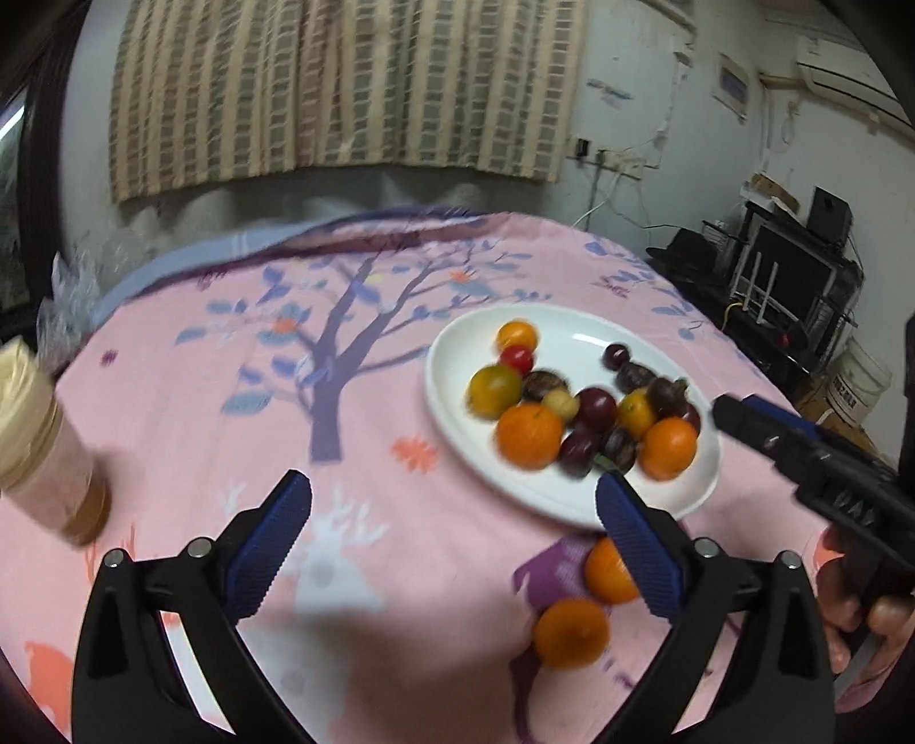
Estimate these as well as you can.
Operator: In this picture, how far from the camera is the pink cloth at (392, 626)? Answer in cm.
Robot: about 14.4 centimetres
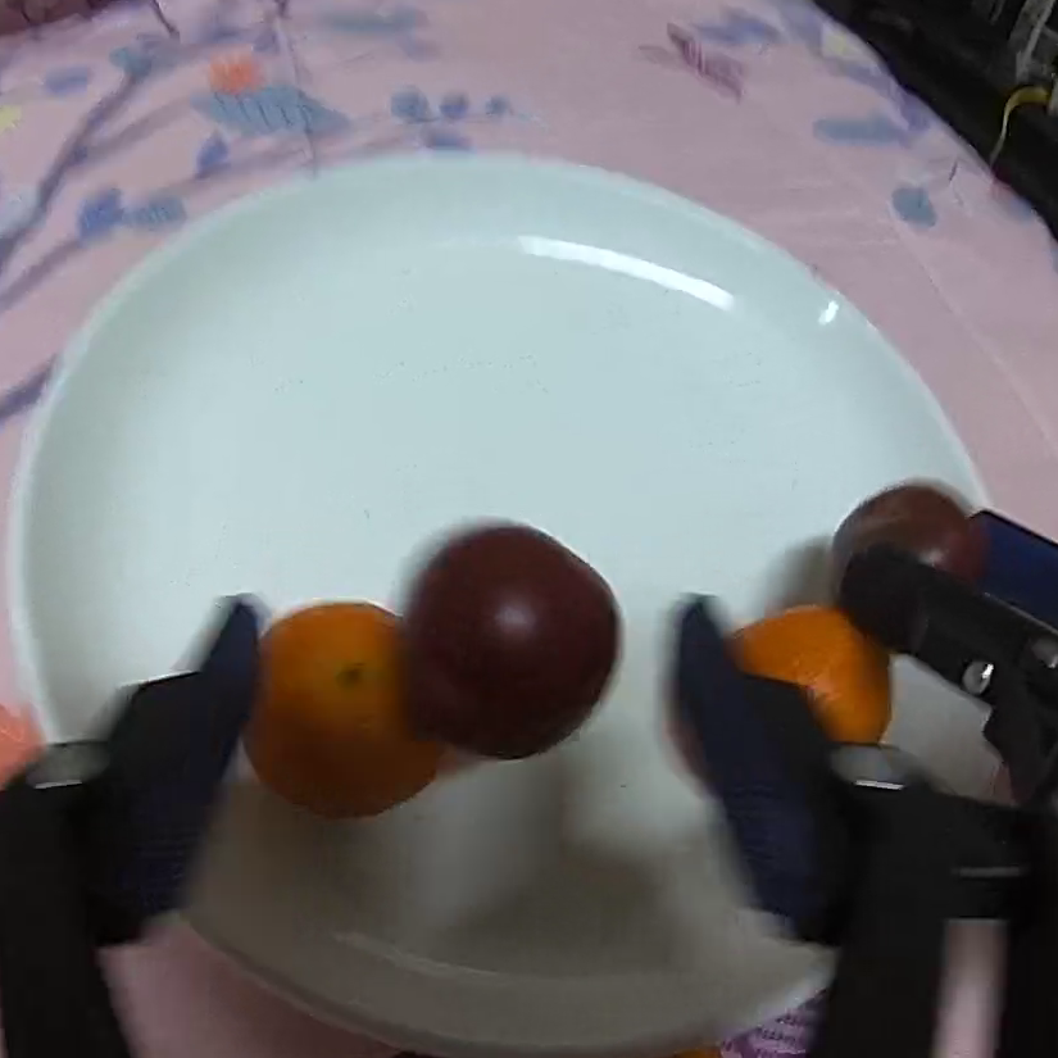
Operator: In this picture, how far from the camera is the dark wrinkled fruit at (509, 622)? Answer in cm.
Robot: about 11.8 centimetres
